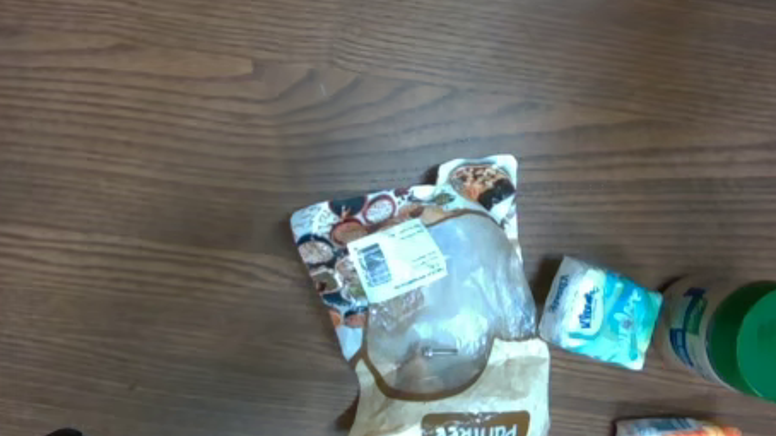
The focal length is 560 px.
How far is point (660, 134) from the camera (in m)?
0.370
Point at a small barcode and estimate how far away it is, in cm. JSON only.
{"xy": [378, 276], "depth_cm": 31.5}
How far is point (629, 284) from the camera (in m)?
0.337
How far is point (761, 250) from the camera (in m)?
0.378
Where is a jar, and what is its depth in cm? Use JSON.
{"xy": [758, 334], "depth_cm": 29.3}
